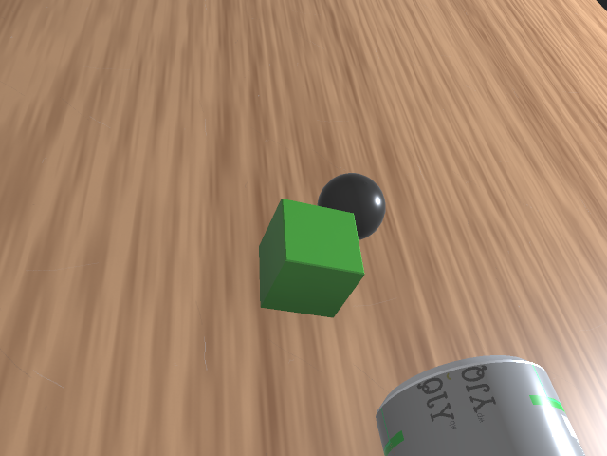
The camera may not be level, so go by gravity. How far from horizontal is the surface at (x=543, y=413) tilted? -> 7°
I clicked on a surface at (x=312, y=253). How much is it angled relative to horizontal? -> 0°
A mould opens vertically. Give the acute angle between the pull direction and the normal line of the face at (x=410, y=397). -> 70°
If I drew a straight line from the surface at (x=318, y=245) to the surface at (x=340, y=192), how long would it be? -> 5 centimeters
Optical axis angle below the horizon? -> 43°
